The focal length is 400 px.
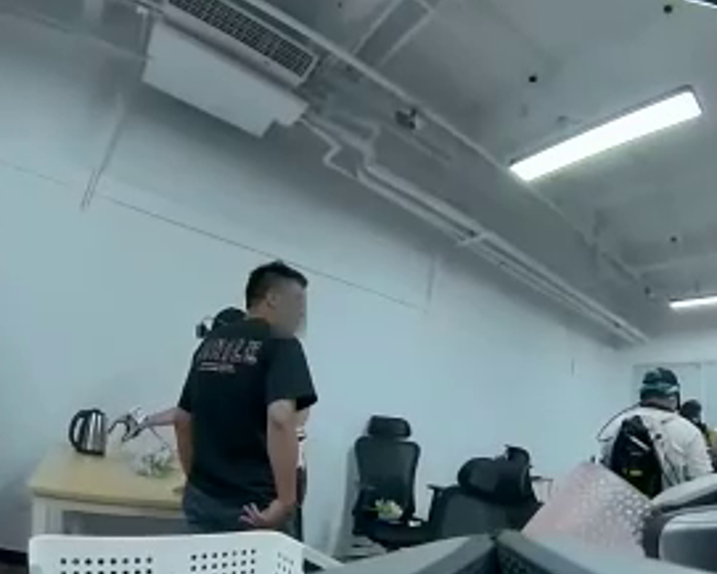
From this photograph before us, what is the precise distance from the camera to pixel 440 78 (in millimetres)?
2956

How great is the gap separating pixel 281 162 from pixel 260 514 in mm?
2582

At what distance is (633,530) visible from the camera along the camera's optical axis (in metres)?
0.120

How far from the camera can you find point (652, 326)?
15.974ft

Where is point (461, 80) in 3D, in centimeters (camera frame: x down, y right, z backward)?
(-163.1, 71.6, -292.6)

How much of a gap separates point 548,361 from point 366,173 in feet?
10.195

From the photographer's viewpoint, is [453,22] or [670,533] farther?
[453,22]

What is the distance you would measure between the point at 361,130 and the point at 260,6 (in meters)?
1.061

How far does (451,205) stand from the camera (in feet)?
10.181

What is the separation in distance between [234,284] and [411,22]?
205.3cm

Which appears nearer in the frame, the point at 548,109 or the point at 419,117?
the point at 419,117

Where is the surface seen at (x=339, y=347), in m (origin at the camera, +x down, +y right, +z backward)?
(0.461, -0.149, -3.116)

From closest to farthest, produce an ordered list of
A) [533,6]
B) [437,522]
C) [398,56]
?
1. [437,522]
2. [533,6]
3. [398,56]

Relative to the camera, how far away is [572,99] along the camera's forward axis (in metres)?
2.726

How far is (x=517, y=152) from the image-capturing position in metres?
3.457

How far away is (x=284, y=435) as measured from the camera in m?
1.183

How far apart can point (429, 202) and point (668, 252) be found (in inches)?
140.44

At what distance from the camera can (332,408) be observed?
299.3 centimetres

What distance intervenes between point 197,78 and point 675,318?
6.215m

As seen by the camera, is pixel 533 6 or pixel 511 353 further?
pixel 511 353

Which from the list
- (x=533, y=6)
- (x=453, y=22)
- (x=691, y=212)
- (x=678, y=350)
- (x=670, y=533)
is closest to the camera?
(x=670, y=533)

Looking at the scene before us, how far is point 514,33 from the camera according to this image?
2.374 metres

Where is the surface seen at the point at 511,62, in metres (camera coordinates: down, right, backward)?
(-1.681, 1.008, -2.612)
